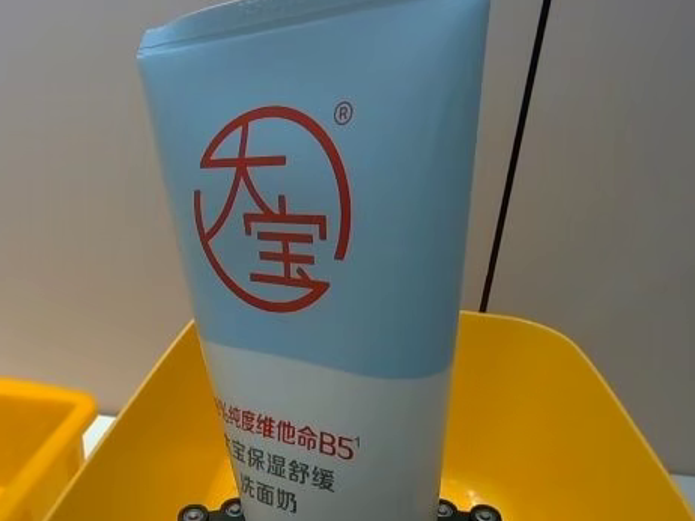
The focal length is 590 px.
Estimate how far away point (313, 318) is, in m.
0.105
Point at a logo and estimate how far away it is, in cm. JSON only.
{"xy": [274, 249], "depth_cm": 10.3}
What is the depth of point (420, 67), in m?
0.087
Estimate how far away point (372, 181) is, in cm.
9.3
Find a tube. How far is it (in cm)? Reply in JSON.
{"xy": [315, 107], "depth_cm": 9.2}
